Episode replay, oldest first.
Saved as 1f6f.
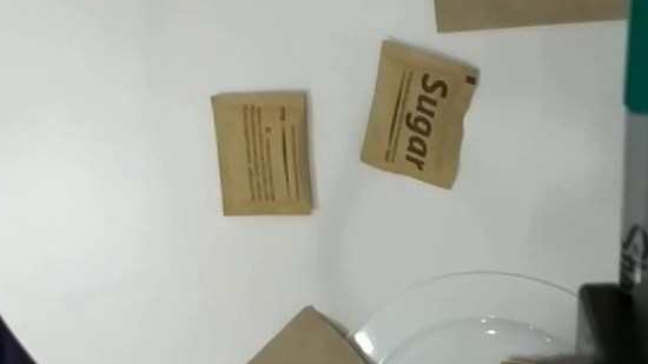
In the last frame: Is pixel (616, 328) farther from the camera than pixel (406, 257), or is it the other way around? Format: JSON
{"estimate": "pixel (406, 257)"}

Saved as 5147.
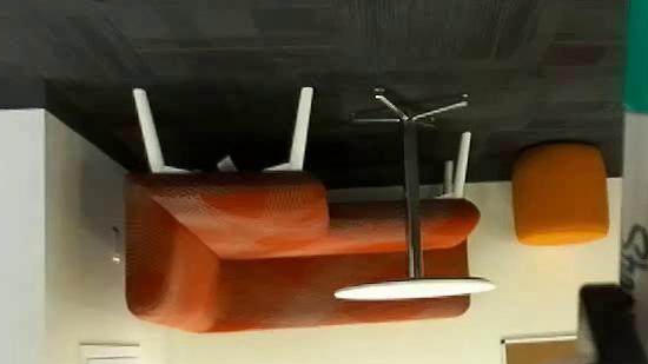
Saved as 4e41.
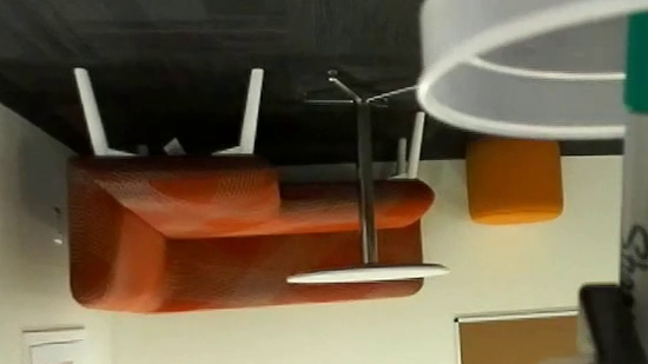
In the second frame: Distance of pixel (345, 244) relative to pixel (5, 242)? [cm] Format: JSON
{"estimate_cm": 140.7}

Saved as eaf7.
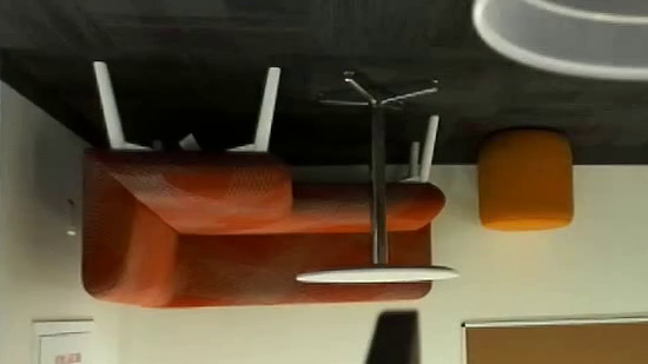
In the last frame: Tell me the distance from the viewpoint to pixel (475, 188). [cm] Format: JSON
{"estimate_cm": 447.5}

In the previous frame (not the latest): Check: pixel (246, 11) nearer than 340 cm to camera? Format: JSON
{"estimate": true}

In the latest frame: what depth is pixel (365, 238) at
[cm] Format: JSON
{"estimate_cm": 407.6}

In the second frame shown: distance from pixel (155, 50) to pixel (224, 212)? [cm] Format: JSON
{"estimate_cm": 70.7}

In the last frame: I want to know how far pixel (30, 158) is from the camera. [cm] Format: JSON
{"estimate_cm": 329.0}

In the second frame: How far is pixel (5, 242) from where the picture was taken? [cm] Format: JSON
{"estimate_cm": 303.3}

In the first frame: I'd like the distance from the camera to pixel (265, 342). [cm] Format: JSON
{"estimate_cm": 48.4}

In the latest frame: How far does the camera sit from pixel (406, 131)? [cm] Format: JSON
{"estimate_cm": 405.2}

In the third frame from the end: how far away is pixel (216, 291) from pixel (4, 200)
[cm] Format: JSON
{"estimate_cm": 110.9}

